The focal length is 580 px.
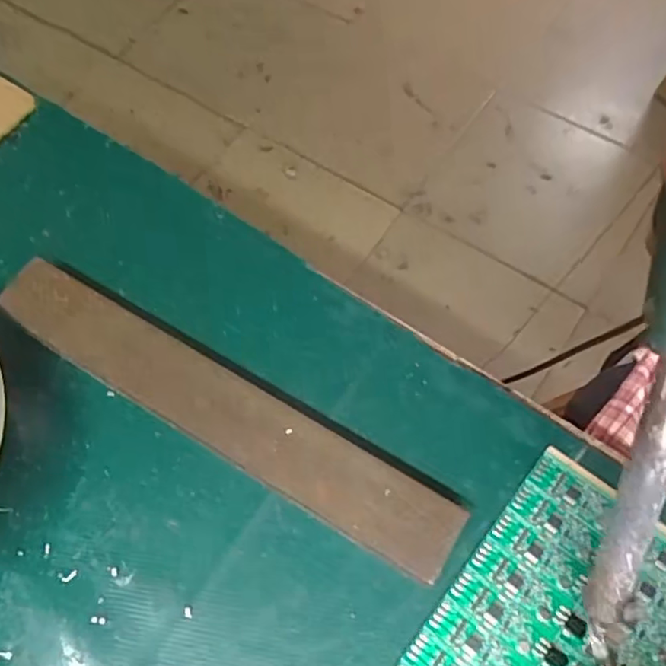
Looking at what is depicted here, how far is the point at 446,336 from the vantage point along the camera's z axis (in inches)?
41.37

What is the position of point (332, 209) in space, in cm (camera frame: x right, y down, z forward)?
(-0.4, -21.6, 105.6)

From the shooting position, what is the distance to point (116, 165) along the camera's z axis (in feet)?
0.93

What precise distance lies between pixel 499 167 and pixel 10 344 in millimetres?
1027

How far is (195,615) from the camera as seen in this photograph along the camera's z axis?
204 millimetres

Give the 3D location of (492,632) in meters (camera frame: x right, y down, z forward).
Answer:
(0.056, 0.107, 0.203)

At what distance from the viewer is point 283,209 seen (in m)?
1.05

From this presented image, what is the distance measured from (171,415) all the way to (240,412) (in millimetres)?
27

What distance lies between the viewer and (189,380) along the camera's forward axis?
0.23m

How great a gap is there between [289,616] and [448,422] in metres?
0.10

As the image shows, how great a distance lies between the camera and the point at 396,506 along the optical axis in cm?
20.9

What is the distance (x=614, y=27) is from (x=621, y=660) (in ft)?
5.55

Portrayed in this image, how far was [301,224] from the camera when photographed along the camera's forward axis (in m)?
1.05

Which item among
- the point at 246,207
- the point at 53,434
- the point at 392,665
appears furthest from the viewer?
the point at 246,207

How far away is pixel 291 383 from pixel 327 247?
828mm

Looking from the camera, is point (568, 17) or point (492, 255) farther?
point (568, 17)

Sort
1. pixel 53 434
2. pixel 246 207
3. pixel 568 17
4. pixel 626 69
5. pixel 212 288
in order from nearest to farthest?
pixel 53 434 → pixel 212 288 → pixel 246 207 → pixel 568 17 → pixel 626 69

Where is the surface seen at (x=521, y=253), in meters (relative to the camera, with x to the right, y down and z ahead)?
(0.336, -0.139, 1.087)

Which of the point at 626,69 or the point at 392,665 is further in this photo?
the point at 626,69

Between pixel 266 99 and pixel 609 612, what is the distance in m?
1.09

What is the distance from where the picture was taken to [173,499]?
8.77 inches

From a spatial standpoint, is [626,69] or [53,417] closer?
[53,417]

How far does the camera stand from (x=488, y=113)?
1.14 meters
